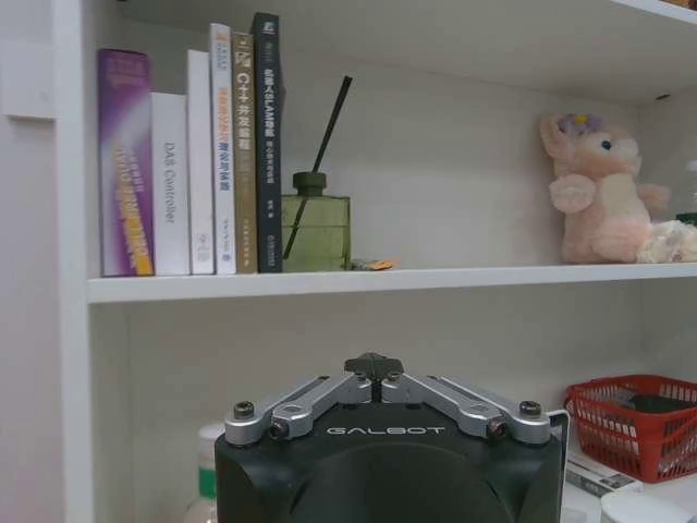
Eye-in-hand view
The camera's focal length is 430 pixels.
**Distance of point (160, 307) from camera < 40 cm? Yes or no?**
No.

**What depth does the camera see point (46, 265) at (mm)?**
Measured from the camera, point (46, 265) is 520 mm away.

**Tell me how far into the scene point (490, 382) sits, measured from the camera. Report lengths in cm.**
Point (490, 382) appears at a camera distance of 74.7 cm.

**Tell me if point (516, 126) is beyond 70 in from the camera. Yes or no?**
No.

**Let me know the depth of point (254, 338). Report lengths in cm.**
Point (254, 338) is at a depth of 60.3 cm.

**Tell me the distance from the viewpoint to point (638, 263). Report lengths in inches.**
The distance between the lens and point (638, 263) is 24.3 in.

